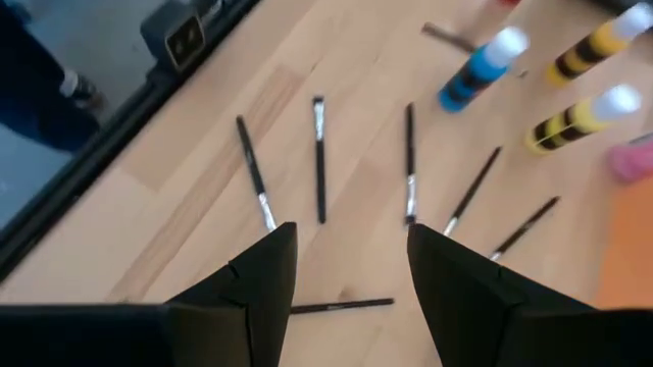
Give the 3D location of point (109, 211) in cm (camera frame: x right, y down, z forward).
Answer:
(-18.8, 2.6, 28.7)

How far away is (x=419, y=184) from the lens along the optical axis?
1.123 feet

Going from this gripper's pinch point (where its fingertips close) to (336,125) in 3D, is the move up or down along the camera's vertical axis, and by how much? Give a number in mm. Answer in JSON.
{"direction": "up", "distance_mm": 76}

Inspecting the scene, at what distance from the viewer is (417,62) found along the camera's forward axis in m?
0.385

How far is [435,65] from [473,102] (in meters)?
0.062

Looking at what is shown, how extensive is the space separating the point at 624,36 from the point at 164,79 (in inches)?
18.34

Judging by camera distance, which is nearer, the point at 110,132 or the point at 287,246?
the point at 287,246

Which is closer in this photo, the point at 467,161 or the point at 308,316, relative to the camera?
the point at 308,316

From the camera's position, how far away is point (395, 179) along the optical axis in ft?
1.112

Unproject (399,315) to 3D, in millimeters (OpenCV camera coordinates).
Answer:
(68, 123, 302)

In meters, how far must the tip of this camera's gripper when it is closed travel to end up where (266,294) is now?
0.046

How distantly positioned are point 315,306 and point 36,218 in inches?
9.70

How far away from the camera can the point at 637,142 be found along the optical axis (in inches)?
14.51

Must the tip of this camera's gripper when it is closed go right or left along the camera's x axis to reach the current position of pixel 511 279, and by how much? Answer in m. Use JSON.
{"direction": "right", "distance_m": 0.028}

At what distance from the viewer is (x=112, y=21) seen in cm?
124.9

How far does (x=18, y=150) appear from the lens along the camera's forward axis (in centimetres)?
107.0

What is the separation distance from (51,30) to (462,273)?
1629 mm

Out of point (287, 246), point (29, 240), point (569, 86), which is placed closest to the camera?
point (287, 246)

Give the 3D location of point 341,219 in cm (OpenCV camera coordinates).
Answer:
(1.6, 3.6, 31.8)

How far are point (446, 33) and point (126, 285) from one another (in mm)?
434

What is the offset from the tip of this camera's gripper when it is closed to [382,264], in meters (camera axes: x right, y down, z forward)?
(0.043, 0.060, 0.204)

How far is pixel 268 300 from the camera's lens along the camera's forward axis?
0.071 metres

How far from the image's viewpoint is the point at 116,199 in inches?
11.43

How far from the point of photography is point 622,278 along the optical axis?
12.68 inches

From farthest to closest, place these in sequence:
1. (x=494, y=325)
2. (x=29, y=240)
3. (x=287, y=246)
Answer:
(x=29, y=240) > (x=287, y=246) > (x=494, y=325)

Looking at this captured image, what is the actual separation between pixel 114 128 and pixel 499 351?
0.345 metres
